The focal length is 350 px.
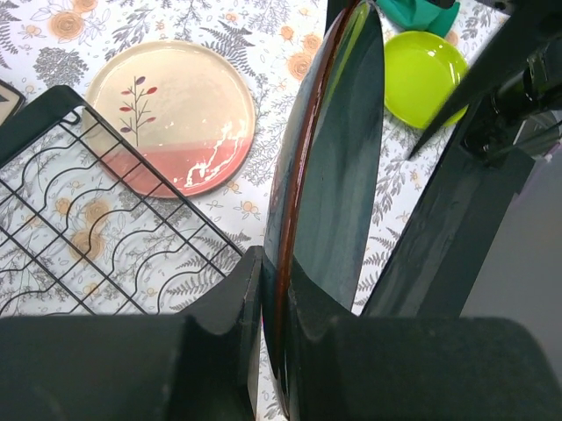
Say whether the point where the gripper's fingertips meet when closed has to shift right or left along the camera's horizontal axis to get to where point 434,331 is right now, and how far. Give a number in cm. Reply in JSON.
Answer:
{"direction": "right", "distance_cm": 1.7}

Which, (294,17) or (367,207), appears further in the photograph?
(294,17)

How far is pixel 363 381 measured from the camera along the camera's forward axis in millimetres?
31

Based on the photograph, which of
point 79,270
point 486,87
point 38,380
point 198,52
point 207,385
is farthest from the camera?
point 198,52

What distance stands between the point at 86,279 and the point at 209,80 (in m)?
0.291

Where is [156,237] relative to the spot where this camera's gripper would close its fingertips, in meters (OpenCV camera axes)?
(-0.142, 0.011, 0.270)

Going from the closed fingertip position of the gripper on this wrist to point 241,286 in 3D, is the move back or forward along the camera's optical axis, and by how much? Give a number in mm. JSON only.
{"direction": "back", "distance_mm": 51}

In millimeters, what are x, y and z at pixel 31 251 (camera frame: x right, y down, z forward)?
(-283, 44, 396)

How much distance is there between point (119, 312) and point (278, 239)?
1.187 feet

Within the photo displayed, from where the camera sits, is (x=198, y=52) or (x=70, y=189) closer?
(x=70, y=189)

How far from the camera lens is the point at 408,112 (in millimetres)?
487

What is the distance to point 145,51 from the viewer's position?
44.5 centimetres

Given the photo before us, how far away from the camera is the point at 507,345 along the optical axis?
3.1 cm

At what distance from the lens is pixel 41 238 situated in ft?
1.312

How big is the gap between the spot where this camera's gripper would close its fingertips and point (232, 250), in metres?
0.289

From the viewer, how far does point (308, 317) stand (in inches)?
2.96

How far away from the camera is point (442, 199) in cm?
48.5

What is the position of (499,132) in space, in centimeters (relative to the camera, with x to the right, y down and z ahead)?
(33.5, -12.2, 50.7)

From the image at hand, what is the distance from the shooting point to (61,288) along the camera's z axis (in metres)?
0.394

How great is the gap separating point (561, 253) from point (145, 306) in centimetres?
58.6

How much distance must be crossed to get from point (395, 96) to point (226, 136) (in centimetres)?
24.7

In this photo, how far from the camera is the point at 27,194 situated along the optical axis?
0.405m

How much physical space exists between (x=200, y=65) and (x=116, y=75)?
107 mm

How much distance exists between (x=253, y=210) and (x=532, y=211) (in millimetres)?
414

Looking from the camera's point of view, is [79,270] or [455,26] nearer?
[79,270]

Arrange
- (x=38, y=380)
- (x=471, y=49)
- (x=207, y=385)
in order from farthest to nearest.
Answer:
1. (x=471, y=49)
2. (x=207, y=385)
3. (x=38, y=380)

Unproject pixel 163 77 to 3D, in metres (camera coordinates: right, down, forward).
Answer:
(-0.143, -0.176, 0.443)
